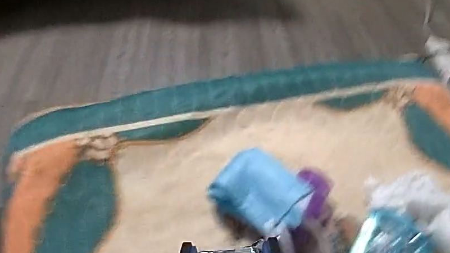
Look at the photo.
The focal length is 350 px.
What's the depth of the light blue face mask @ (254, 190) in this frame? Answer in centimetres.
26.4
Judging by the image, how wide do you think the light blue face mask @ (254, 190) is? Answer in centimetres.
7.3
